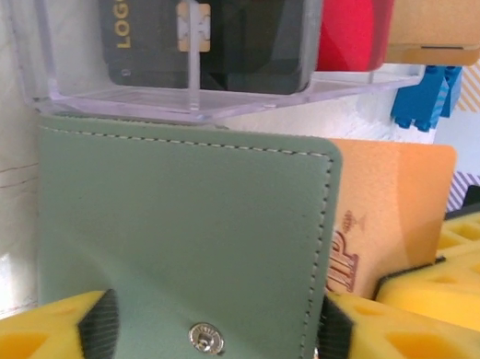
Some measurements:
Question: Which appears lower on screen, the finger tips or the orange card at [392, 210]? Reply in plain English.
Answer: In the photo, the finger tips appear lower than the orange card at [392, 210].

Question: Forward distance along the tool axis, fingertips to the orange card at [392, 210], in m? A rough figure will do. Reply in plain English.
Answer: Projected onto the approach axis, the distance from the fingertips to the orange card at [392, 210] comes to 0.01 m.

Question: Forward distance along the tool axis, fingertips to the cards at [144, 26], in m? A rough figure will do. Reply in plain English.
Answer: Projected onto the approach axis, the distance from the fingertips to the cards at [144, 26] comes to 0.03 m.

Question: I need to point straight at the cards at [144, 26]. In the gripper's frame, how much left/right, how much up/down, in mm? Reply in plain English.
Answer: To line the gripper up with the cards at [144, 26] in its own frame, it should move 18 mm left and 66 mm up.

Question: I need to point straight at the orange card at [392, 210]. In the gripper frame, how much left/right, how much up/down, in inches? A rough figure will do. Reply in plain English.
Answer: To line the gripper up with the orange card at [392, 210] in its own frame, it should move 2 in right and 1 in up.

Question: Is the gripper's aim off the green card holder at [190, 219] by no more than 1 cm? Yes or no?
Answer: no

